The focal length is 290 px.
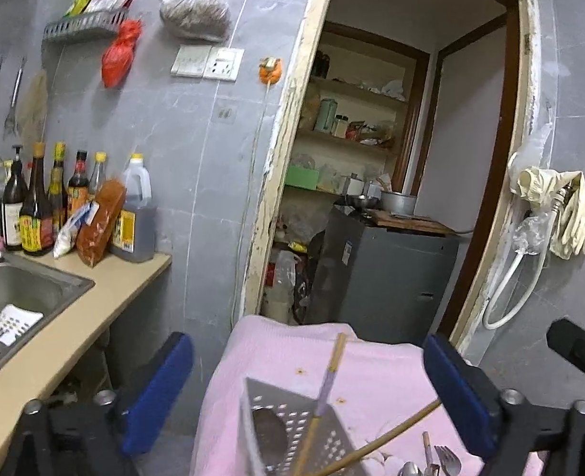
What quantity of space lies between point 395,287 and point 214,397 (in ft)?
3.261

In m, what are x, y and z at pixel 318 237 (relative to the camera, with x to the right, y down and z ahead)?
(0.152, -0.006, 1.749)

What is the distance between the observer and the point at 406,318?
4.019 ft

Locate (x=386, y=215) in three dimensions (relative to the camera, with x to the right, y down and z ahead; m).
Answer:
(0.414, -0.102, 1.255)

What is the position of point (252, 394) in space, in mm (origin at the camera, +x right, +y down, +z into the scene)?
(-28, 104, 176)

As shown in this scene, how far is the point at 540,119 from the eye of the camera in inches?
25.09

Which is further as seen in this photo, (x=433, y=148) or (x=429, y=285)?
(x=433, y=148)

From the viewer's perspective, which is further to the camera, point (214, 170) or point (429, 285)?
point (429, 285)

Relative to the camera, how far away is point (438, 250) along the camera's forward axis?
1164 millimetres

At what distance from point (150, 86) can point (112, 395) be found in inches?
30.47

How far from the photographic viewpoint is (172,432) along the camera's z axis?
35.45 inches

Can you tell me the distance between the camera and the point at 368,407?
0.355m

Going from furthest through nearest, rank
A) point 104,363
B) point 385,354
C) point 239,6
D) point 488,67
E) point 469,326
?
point 488,67, point 469,326, point 104,363, point 239,6, point 385,354

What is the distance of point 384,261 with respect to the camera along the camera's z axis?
44.93 inches

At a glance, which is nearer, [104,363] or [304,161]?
[104,363]

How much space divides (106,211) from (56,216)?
18.8 cm

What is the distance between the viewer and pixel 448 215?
135.6cm

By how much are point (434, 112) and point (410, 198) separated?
0.759 m

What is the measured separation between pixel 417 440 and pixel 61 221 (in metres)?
0.898

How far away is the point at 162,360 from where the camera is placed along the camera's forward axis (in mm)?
89

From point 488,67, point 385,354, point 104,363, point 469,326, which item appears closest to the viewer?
point 385,354

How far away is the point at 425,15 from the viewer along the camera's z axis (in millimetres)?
1451

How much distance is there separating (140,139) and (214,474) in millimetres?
727
